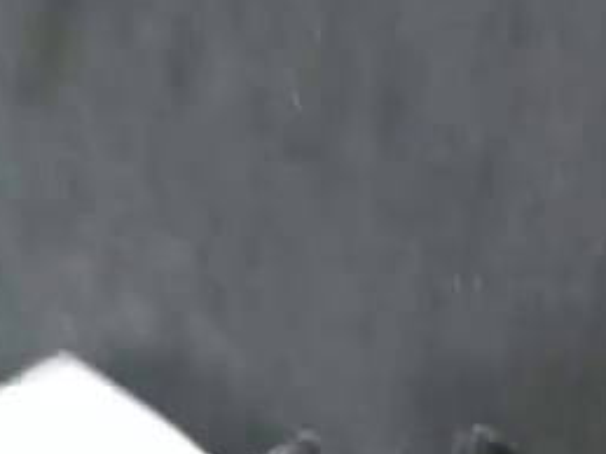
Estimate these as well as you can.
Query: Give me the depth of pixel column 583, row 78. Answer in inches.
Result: The camera is 5 in from pixel column 583, row 78.
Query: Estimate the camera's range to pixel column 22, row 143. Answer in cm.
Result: About 14 cm.
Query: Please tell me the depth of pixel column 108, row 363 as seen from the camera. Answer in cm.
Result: The camera is 14 cm from pixel column 108, row 363.
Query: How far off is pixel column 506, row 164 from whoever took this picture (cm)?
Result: 13 cm or so.
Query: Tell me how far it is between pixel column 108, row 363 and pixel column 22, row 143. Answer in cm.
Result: About 3 cm.
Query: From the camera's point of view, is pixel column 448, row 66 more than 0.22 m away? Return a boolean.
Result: false
